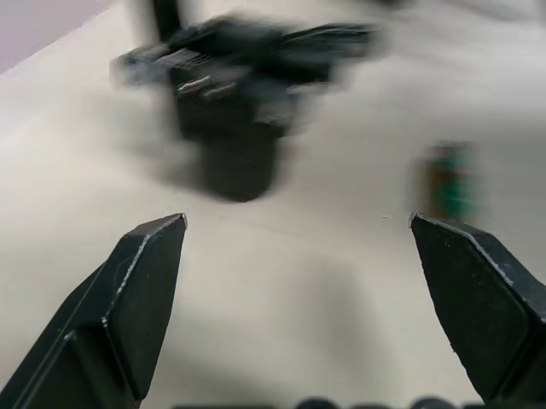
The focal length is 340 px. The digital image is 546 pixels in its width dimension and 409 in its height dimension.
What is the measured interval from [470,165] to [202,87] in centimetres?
14.6

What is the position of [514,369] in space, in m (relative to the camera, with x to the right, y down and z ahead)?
(0.045, 0.031, 0.061)

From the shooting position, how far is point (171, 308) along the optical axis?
84mm

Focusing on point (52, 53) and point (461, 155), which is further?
point (52, 53)

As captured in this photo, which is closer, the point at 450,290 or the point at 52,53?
the point at 450,290

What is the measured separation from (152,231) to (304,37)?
101 millimetres

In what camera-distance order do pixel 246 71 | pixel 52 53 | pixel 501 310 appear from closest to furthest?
1. pixel 501 310
2. pixel 246 71
3. pixel 52 53

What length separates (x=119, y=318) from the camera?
0.060 metres

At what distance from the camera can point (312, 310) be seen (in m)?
0.128

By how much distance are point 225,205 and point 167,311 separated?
8.7cm

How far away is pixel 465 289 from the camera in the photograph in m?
0.073

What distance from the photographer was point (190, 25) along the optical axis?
13.7cm

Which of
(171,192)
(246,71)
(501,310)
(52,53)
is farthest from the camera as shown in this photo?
(52,53)

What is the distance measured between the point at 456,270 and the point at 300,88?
82mm

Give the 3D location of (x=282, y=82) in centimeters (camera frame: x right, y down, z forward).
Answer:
(0.4, -4.4, 12.5)

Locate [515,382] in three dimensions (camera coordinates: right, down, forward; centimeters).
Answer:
(4.6, 3.4, 6.1)

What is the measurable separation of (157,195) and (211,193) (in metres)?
0.027

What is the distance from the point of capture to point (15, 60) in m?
0.252

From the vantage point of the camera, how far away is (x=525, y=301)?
0.058 m

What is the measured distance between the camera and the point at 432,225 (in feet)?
0.290

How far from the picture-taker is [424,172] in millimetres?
176
